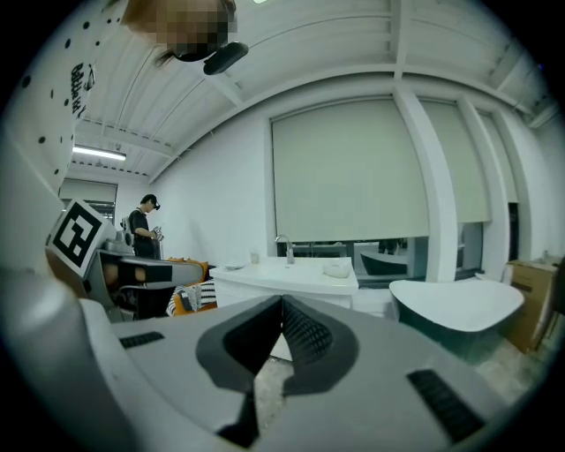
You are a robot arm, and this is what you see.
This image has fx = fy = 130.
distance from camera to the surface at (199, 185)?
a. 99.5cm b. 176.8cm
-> b
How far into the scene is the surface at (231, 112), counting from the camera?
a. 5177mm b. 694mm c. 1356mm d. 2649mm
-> c
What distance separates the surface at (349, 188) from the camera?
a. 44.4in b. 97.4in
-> a
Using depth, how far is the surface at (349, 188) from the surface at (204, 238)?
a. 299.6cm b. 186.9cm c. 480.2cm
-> b
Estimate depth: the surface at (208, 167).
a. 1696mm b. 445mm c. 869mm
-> a
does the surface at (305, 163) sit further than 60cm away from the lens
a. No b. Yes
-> b
